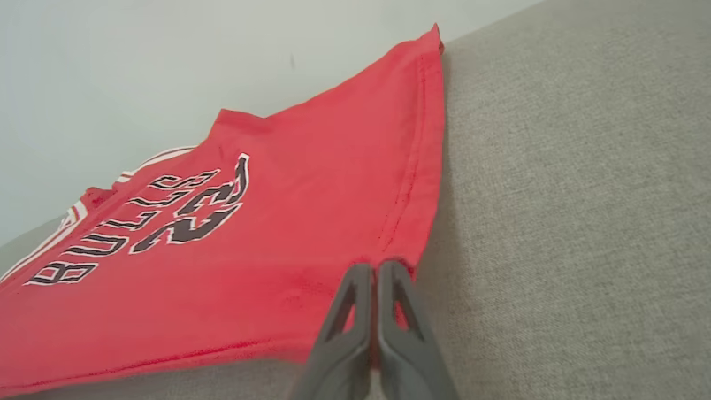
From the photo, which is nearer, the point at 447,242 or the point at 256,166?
the point at 447,242

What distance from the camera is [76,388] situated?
25.5cm

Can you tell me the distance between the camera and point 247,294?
0.687 ft

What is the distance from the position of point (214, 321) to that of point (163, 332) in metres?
0.030

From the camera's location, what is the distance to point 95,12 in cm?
58.6

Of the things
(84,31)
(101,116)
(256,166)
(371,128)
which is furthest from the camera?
(101,116)

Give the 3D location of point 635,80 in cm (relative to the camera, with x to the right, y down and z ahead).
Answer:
(14.7, -6.3, 22.6)

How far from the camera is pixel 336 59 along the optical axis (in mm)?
579

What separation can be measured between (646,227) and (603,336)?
51 millimetres

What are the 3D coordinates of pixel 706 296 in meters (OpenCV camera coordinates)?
(0.117, 0.031, 0.131)

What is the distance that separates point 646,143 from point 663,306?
0.281 feet

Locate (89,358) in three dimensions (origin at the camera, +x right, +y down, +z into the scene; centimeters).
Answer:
(-13.5, 8.0, 22.0)

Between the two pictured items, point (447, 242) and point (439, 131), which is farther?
point (439, 131)

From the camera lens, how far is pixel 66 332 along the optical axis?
245mm

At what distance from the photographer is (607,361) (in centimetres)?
13.1

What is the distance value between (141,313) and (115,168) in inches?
22.38

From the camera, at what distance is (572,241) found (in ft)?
0.556

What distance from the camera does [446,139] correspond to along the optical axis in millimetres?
262

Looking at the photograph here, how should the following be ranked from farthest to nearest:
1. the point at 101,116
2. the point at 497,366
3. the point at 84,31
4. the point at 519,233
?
the point at 101,116 > the point at 84,31 > the point at 519,233 > the point at 497,366

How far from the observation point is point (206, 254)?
0.250 meters

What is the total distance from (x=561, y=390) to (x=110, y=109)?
700mm

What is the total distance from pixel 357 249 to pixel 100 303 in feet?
0.537

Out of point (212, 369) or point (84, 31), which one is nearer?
point (212, 369)
